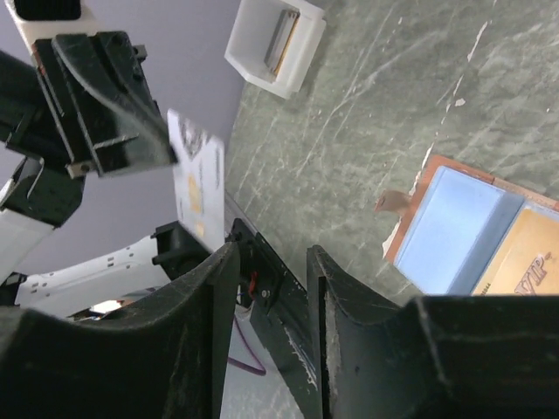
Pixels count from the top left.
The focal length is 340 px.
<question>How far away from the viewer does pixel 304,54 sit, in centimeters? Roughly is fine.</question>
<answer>46 cm</answer>
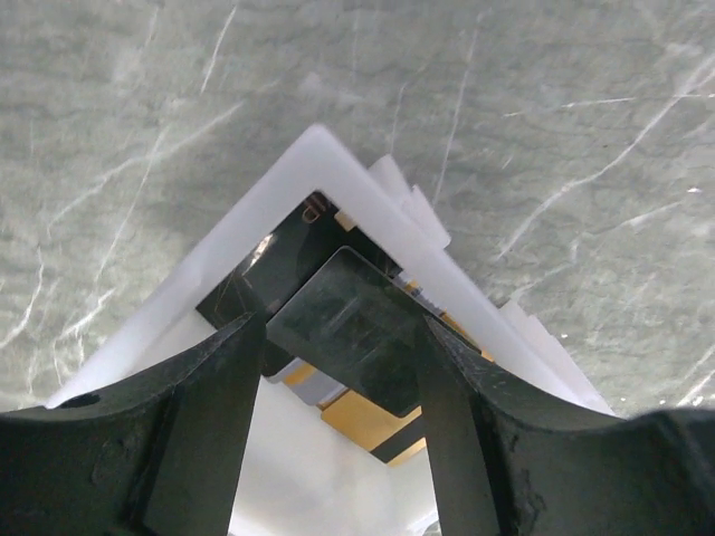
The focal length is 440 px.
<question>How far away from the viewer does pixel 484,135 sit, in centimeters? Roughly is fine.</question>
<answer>17 cm</answer>
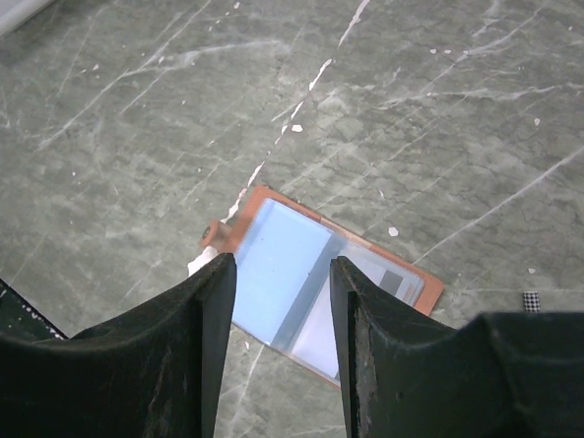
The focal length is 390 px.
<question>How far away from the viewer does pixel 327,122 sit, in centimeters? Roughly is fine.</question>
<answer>31 cm</answer>
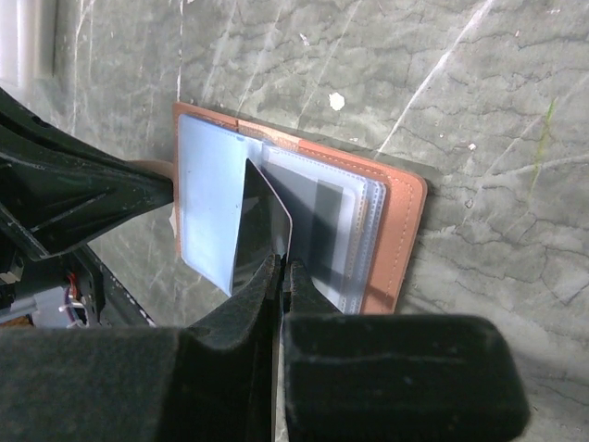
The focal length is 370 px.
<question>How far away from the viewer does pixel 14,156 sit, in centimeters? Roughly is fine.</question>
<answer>17 cm</answer>
